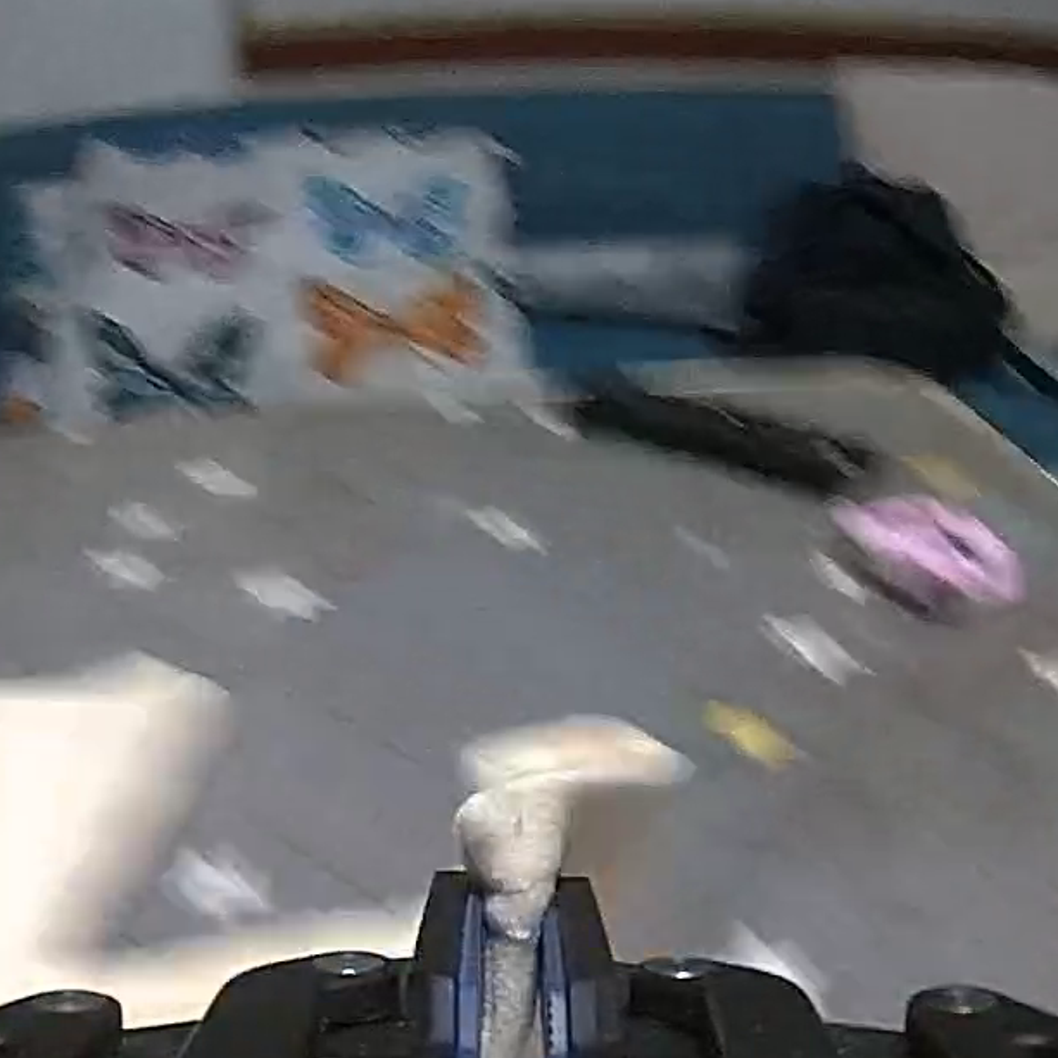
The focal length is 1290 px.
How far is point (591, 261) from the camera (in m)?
1.841
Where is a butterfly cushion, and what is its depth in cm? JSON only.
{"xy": [396, 239], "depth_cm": 161.0}
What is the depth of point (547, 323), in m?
1.811
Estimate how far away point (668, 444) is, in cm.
59.1
